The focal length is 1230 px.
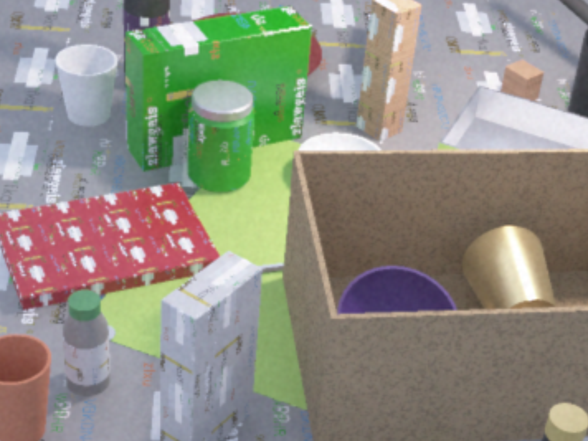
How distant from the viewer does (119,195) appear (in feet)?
4.729

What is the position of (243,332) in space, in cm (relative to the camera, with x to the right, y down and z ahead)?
(-4.6, 10.2, 111.4)

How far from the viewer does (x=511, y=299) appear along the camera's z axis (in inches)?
49.37

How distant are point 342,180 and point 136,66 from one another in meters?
0.312

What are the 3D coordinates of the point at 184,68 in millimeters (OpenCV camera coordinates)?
(-128, -178, 1454)

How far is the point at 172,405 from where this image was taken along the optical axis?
3.648 ft

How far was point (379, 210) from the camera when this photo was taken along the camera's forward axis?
1.324m

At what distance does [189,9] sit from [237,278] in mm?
869

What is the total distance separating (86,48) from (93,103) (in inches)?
3.03

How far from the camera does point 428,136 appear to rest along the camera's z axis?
1630 millimetres

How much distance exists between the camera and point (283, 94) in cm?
154.6

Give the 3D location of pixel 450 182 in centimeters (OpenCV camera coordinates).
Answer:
(16.7, -4.1, 131.3)

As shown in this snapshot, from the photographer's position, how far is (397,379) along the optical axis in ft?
3.678

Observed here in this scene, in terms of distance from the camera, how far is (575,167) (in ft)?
4.338

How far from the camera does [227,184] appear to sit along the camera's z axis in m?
1.477
